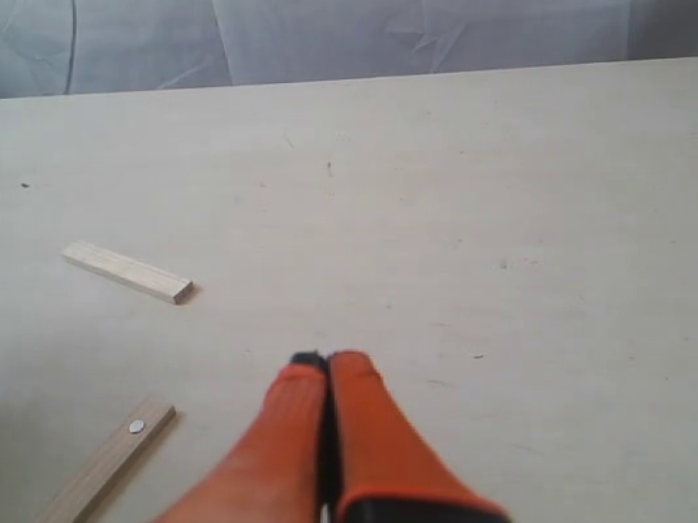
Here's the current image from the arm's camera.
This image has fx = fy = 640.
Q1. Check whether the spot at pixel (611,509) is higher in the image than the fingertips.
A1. nope

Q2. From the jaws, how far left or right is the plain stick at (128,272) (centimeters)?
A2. left: 13 cm

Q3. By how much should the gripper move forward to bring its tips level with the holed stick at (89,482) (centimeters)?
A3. 15 cm

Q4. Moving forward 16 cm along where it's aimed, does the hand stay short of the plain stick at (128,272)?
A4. yep

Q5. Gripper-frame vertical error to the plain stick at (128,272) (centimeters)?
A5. down: 11 cm

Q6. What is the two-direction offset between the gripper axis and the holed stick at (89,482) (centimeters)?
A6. left: 11 cm / down: 15 cm

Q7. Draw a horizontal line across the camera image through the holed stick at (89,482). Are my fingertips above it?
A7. yep

